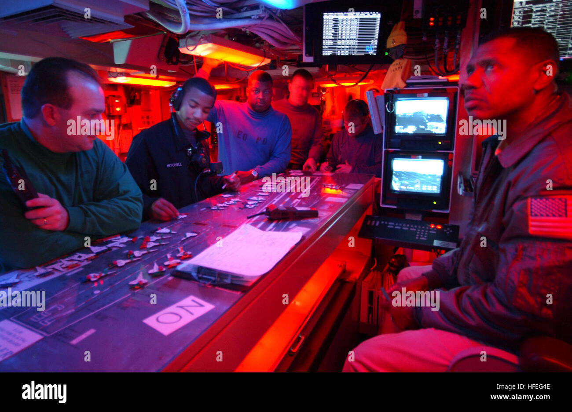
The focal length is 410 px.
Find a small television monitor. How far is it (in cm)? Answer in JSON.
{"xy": [417, 180], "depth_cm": 171.0}
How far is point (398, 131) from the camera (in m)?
1.693
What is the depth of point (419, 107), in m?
1.636
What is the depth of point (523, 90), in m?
0.979
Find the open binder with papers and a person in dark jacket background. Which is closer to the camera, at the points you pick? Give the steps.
Open binder with papers: at (240, 257), depth: about 88.9 cm
Person in dark jacket background: at (175, 156), depth: about 141.4 cm
Depths: 88.9 < 141.4
Closer: open binder with papers
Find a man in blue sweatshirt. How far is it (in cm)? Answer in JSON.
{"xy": [251, 129], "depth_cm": 204.8}
